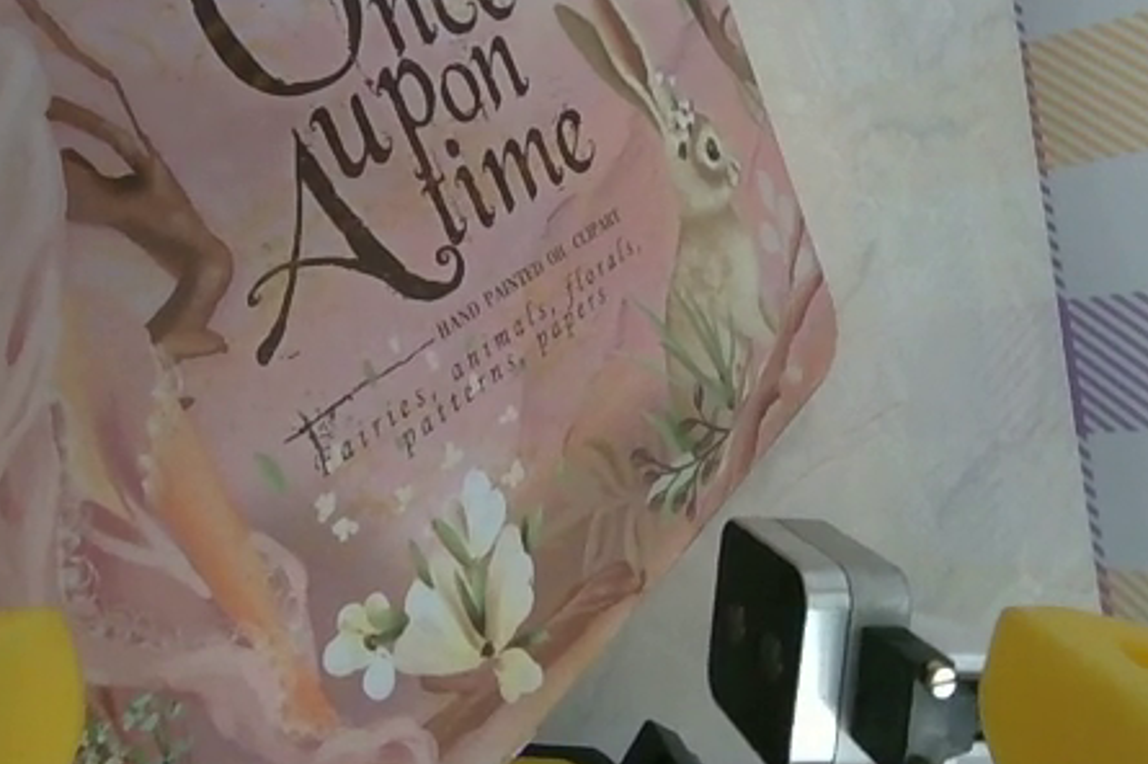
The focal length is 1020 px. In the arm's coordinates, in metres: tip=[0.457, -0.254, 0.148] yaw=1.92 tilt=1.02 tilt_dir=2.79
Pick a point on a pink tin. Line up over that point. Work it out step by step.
Pink tin: pixel (228, 45)
Going straight down, the gripper lands at: (296, 638)
Error right in the picture: about -0.015 m
Error up in the picture: about 0.070 m
Picture right, in the arm's axes = (cos(yaw), sin(yaw)) = (cos(1.92), sin(1.92)) = (-0.342, 0.940)
Picture up, in the arm's axes = (-sin(yaw), cos(yaw)) = (-0.940, -0.342)
Move = error right * picture right + error up * picture up = -0.015 * (-0.342, 0.940) + 0.070 * (-0.940, -0.342) = (-0.061, -0.038) m
Goal = tip + move = (0.457, -0.254) + (-0.061, -0.038) = (0.396, -0.292) m
Length of the move = sqrt((-0.061)^2 + (-0.038)^2) = 0.072 m
Lined up before moving (within 0.02 m)? 0.072 >= 0.02, so no
